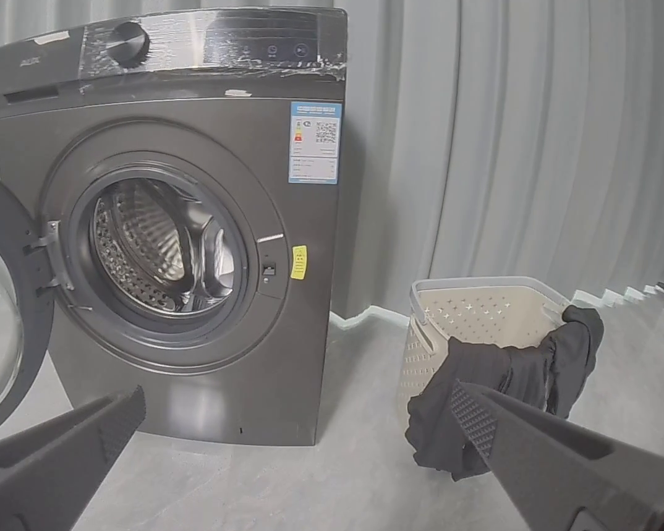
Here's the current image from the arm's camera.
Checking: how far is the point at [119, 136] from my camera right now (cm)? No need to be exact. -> approximately 38cm
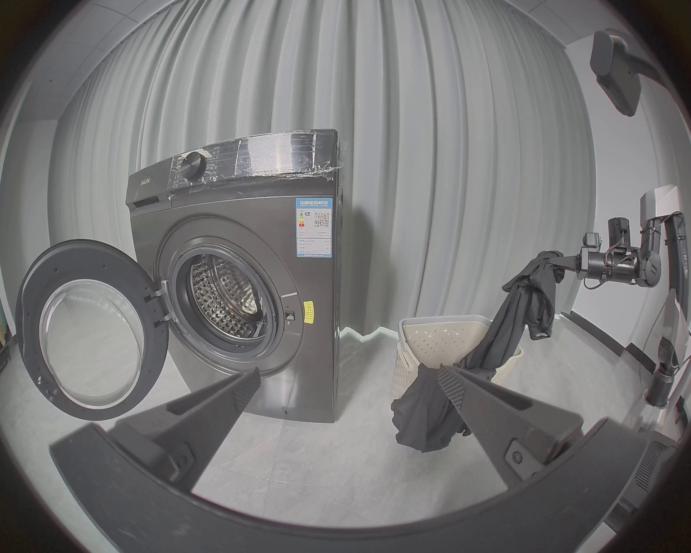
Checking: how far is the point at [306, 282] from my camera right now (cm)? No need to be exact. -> approximately 37cm
